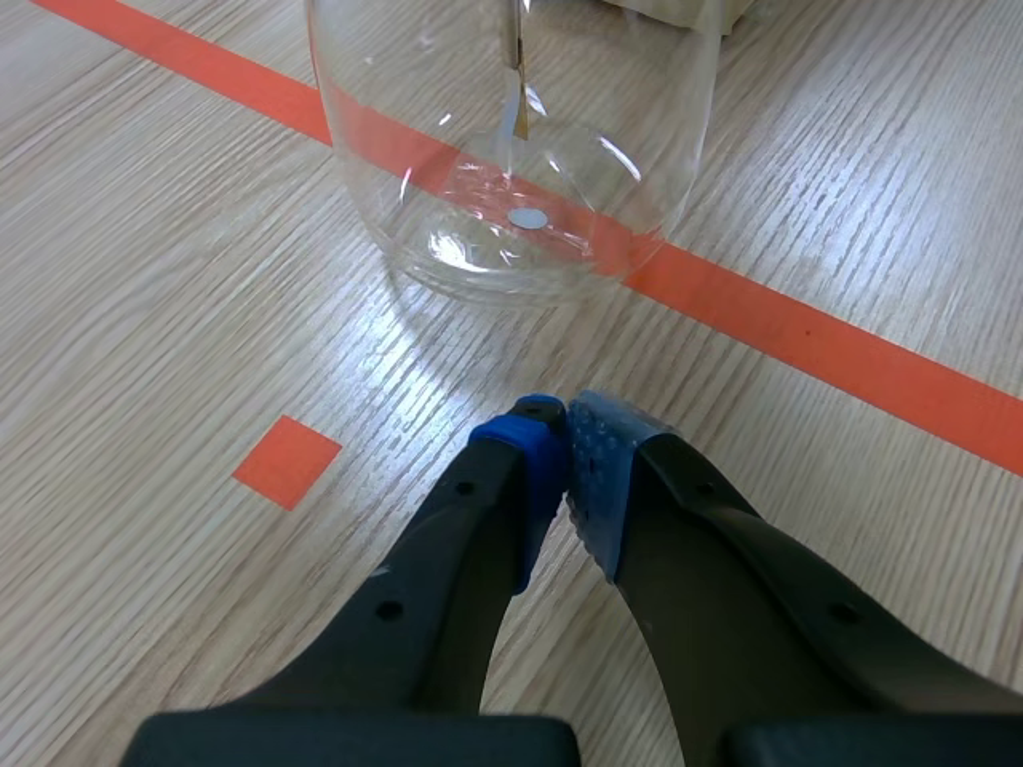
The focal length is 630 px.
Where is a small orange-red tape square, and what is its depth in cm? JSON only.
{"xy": [293, 454], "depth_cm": 15.8}
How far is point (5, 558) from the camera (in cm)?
15.1
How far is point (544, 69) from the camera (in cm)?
22.3
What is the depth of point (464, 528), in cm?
8.1
